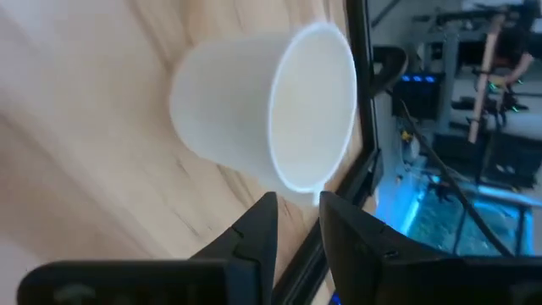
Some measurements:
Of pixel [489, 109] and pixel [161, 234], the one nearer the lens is pixel [161, 234].
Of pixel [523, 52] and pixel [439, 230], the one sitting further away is pixel [439, 230].
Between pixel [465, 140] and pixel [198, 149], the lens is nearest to pixel [198, 149].
